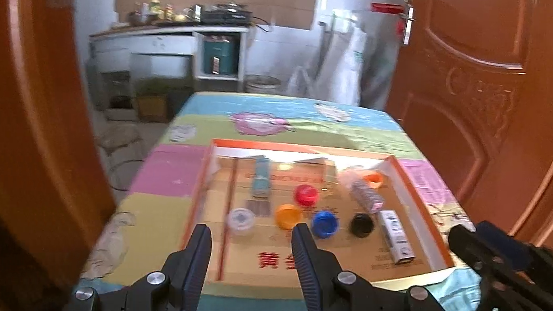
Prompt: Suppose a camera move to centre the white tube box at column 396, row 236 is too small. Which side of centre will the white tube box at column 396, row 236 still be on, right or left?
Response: right

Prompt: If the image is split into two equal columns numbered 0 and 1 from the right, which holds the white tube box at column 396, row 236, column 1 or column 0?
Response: column 0

